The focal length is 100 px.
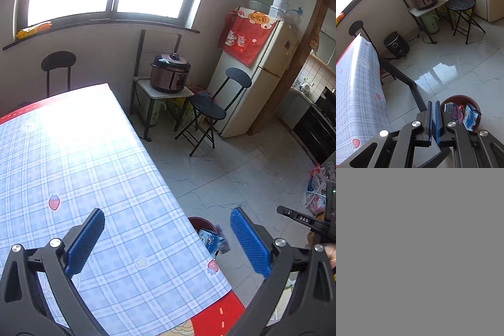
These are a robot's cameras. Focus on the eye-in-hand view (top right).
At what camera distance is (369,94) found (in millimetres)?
313

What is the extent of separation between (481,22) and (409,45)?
101.2 centimetres

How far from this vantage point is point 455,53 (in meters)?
0.991

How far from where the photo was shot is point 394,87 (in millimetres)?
1180

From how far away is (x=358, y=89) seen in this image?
0.930 feet

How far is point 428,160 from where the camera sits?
44.0cm

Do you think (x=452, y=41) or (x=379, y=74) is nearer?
(x=379, y=74)

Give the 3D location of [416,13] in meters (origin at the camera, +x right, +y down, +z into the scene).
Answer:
(-0.050, -0.693, 0.865)

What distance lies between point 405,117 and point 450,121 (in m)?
0.953

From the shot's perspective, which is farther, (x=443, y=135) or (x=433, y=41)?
(x=433, y=41)

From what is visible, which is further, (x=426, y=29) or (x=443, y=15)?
(x=443, y=15)

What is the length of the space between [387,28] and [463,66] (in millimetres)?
1059

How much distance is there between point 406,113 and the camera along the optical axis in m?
0.983

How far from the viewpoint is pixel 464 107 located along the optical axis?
628 mm

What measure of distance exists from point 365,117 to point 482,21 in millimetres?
1479

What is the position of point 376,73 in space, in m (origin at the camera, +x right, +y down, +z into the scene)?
(-0.199, -0.046, 0.439)

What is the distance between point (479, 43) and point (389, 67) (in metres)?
0.906

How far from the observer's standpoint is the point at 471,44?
0.941 metres

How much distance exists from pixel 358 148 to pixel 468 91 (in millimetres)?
835

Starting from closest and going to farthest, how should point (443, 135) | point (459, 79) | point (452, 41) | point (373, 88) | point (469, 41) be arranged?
point (443, 135) → point (373, 88) → point (459, 79) → point (469, 41) → point (452, 41)

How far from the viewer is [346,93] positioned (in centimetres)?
27.7

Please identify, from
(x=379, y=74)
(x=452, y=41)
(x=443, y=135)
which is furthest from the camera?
(x=452, y=41)

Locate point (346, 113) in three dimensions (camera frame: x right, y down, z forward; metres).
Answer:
(-0.210, 0.087, 0.234)
